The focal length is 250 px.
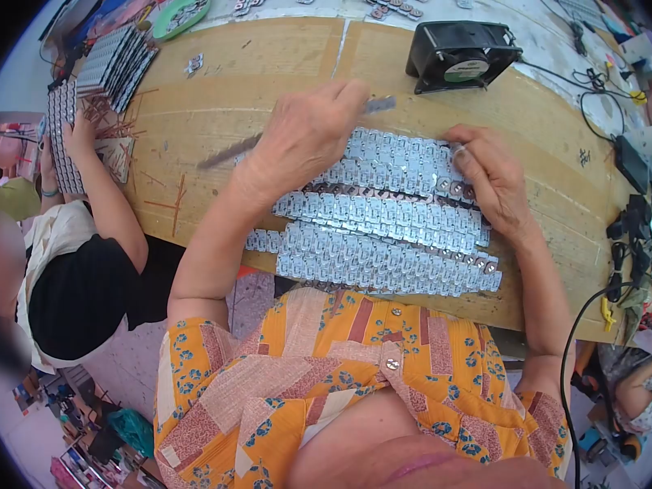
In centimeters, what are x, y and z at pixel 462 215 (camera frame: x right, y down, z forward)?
(16.2, -3.7, 26.6)

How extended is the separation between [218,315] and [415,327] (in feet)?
0.857

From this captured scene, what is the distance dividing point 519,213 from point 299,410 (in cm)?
27.7

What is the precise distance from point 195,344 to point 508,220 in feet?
1.177

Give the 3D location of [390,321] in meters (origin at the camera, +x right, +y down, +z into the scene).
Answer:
(0.075, 0.091, 0.281)

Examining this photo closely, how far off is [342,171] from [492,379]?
289mm

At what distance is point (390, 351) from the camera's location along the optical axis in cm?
22.5

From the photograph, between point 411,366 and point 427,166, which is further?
point 427,166

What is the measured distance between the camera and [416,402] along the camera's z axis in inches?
5.94

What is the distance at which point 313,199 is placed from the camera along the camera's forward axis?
0.288 m

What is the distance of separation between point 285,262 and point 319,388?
18.0cm

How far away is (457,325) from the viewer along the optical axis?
272mm

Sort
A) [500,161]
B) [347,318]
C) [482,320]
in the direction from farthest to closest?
1. [482,320]
2. [347,318]
3. [500,161]

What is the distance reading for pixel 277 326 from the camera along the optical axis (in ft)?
0.853

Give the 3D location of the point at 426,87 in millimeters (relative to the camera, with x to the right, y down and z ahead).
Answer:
(124, -202, 255)

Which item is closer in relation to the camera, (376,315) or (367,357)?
(367,357)

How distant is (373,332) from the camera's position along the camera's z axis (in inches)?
10.15

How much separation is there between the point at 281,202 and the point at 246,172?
0.263ft

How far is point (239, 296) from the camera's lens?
1.229 m

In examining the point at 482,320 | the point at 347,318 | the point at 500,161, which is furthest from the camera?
the point at 482,320

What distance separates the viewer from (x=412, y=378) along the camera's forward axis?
0.196 meters

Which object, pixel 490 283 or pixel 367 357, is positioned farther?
pixel 490 283

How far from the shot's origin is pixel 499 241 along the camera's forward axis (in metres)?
0.286
